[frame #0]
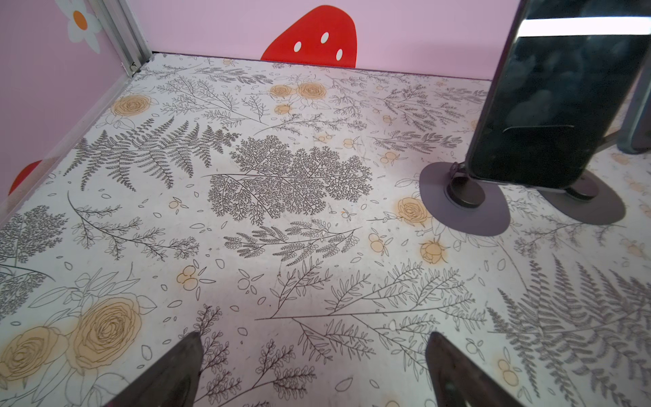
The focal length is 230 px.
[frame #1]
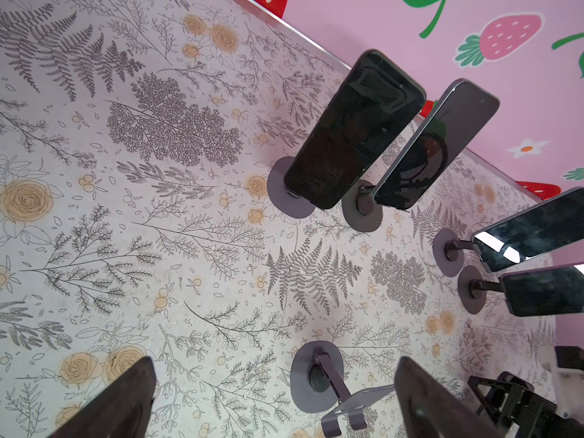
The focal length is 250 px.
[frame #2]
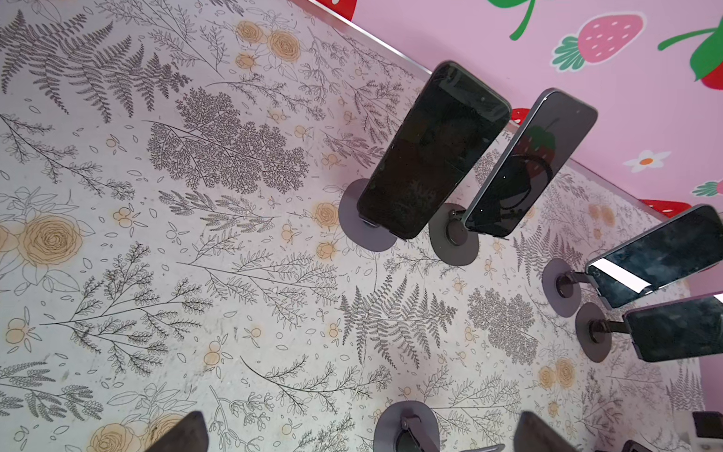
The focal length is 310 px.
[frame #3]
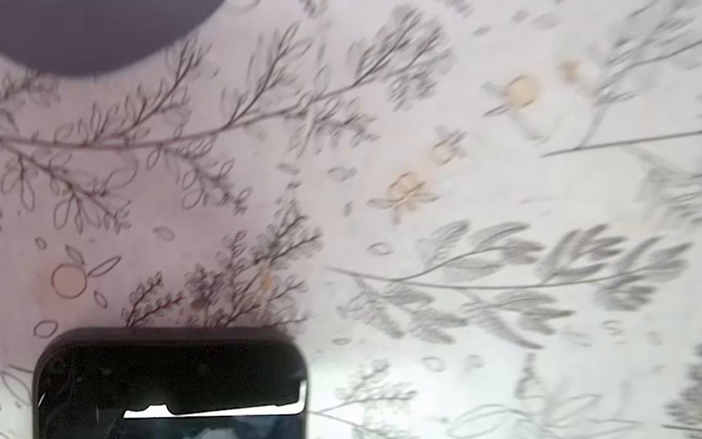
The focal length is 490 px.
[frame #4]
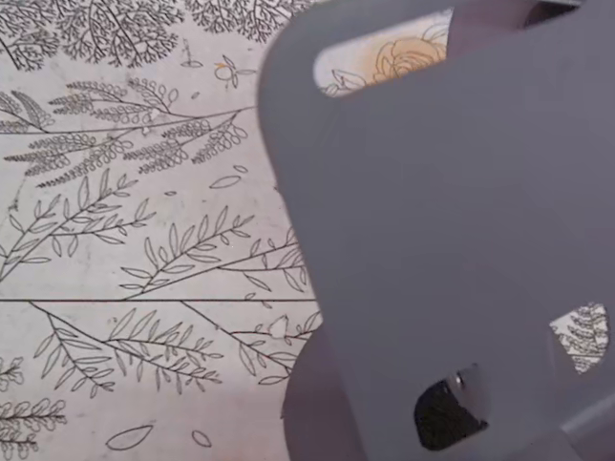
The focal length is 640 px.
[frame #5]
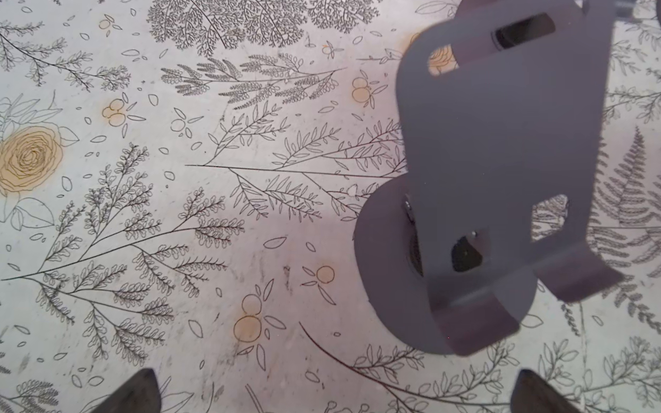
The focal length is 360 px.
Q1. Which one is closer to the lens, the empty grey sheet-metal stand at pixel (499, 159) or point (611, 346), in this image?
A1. That's the empty grey sheet-metal stand at pixel (499, 159).

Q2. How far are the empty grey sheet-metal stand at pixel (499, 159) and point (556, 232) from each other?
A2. Best guess: 39 millimeters.

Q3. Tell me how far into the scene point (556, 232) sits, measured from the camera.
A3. Depth: 114 millimeters.

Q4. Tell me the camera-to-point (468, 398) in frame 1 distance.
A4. Roughly 440 millimeters.

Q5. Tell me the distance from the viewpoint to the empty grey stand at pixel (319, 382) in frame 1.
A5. 320 millimeters or so.

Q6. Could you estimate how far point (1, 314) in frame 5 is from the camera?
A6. Approximately 179 millimeters.

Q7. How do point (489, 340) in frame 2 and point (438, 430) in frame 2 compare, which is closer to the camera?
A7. Point (438, 430) in frame 2 is closer to the camera.

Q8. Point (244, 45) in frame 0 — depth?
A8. Approximately 366 millimeters.

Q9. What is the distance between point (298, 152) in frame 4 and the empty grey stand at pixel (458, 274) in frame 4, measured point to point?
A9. Roughly 31 millimeters.

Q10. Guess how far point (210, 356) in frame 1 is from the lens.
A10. Looks like 273 millimeters.

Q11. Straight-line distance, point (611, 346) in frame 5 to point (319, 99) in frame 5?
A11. My estimate is 181 millimeters.

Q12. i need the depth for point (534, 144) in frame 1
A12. It's roughly 563 millimeters from the lens.

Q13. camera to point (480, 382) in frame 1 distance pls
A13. That's 413 millimeters.

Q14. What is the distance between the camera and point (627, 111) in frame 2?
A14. It's 508 millimeters away.

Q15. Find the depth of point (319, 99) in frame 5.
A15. It's 205 millimeters away.

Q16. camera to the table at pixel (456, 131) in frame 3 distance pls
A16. 150 millimeters, roughly.

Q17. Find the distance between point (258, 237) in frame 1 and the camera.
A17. About 323 millimeters.

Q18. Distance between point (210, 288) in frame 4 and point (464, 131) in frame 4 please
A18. Looks like 117 millimeters.

